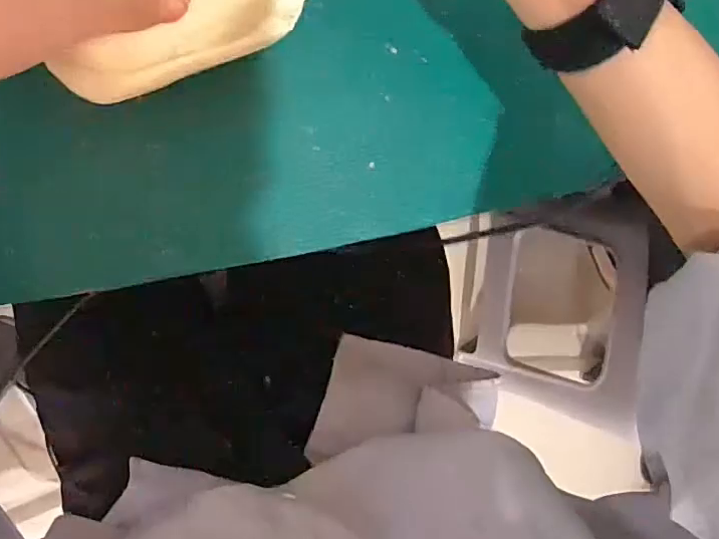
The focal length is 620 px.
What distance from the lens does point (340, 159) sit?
1.049ft

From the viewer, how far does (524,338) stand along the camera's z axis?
110.7 cm

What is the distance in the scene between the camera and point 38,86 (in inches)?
10.21

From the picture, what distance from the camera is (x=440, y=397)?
447 millimetres

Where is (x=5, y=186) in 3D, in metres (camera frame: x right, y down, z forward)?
(-0.168, -0.039, 0.260)

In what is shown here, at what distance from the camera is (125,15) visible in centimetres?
21.8

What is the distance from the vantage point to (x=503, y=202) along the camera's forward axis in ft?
1.177

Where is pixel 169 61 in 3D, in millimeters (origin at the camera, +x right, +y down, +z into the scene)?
(-75, -85, 234)

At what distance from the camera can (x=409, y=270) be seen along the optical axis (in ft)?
1.704

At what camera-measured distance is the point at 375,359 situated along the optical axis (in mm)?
450

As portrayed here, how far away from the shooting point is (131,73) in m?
0.231

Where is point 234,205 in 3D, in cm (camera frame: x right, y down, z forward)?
(-6.2, -3.2, 30.4)
